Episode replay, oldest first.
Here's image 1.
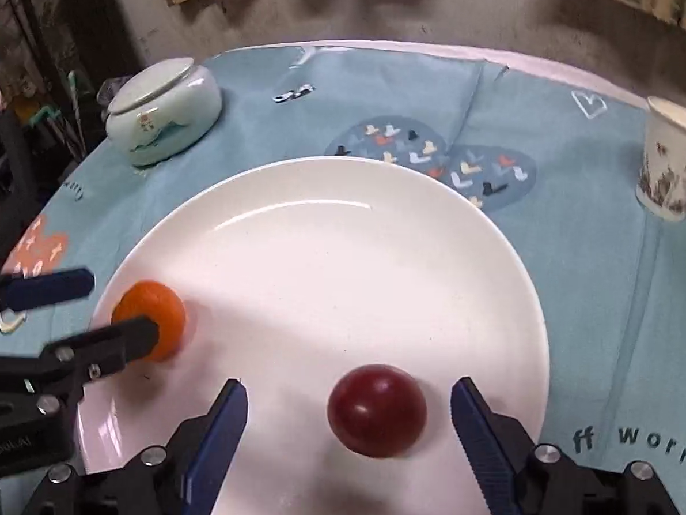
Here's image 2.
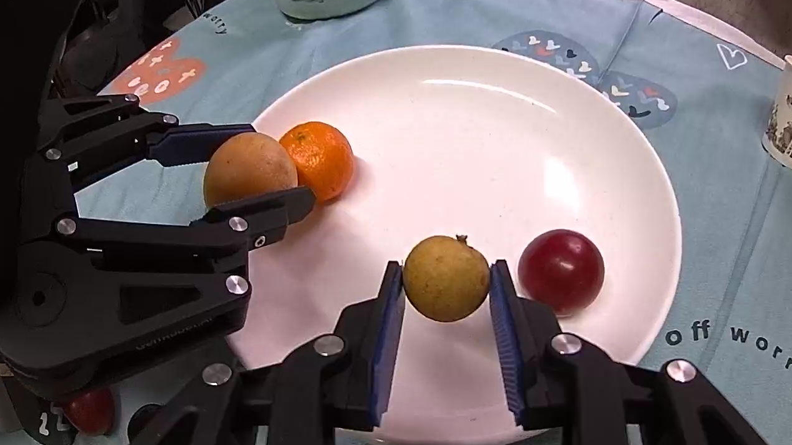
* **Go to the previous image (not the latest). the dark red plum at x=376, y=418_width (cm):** 3.9
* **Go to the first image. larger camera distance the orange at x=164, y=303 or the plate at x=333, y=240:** plate
